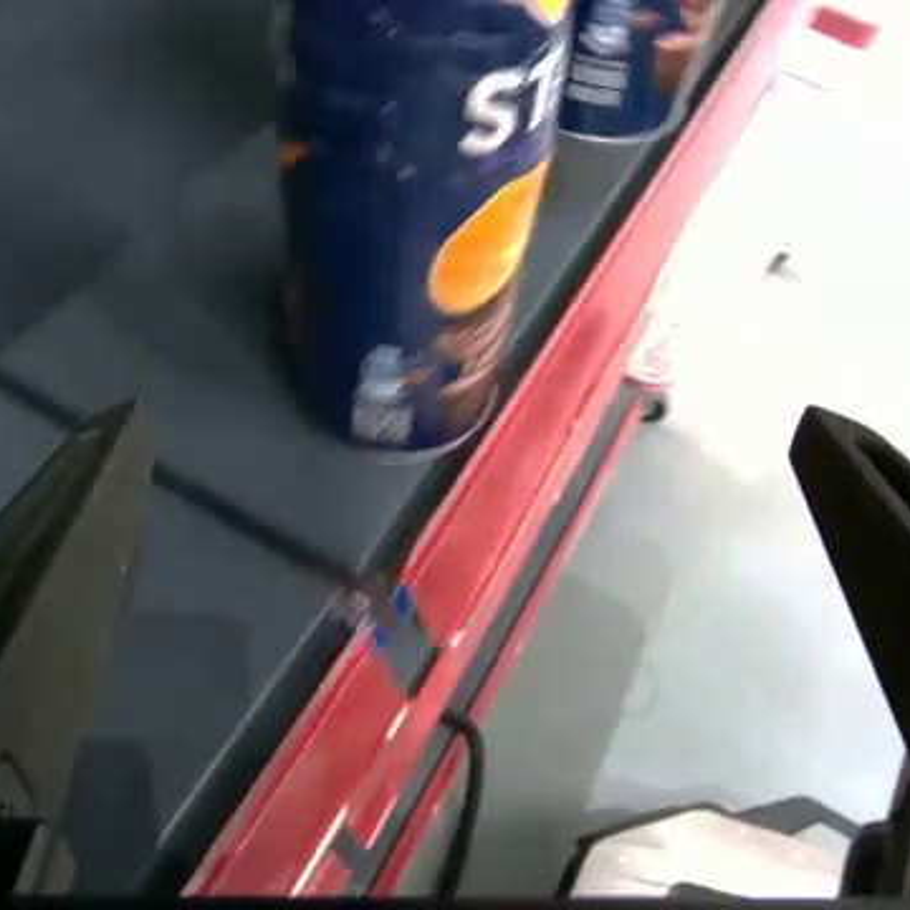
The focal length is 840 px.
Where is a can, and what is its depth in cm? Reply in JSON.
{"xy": [420, 79], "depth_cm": 16.6}
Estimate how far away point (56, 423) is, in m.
0.255
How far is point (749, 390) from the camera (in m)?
1.523
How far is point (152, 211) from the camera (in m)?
0.308
